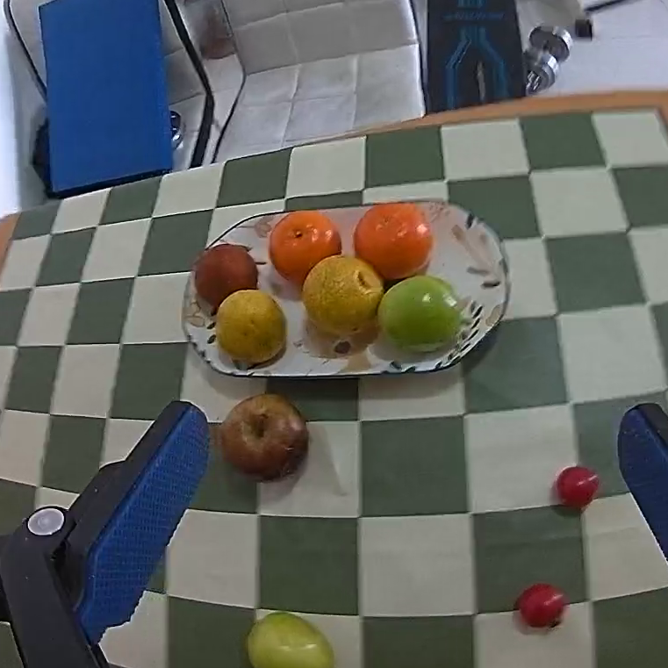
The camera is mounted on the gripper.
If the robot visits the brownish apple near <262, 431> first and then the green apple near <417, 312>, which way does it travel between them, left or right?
right
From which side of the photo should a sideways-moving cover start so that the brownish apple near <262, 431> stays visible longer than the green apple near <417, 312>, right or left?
right
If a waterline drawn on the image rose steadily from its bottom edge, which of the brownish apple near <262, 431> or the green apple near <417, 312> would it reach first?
the brownish apple
